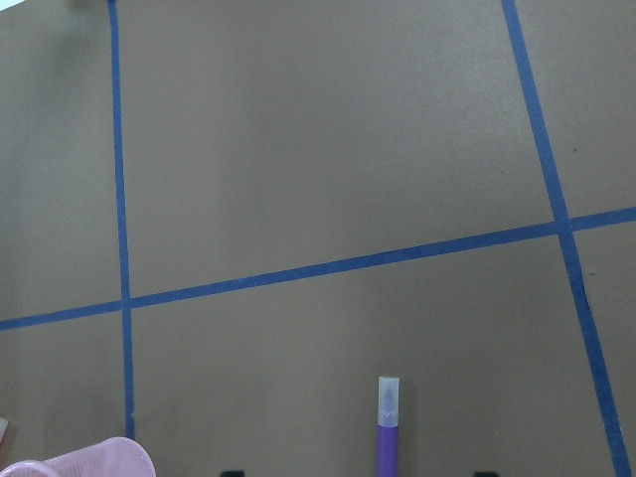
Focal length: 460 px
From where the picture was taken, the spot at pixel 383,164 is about 39.7 cm away.
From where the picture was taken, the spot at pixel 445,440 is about 34.5 cm away.
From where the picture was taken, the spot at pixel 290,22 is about 45.0 cm away.
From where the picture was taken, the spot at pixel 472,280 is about 35.9 cm away.
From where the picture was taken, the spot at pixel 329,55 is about 43.1 cm away.
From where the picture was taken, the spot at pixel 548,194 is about 35.4 cm away.
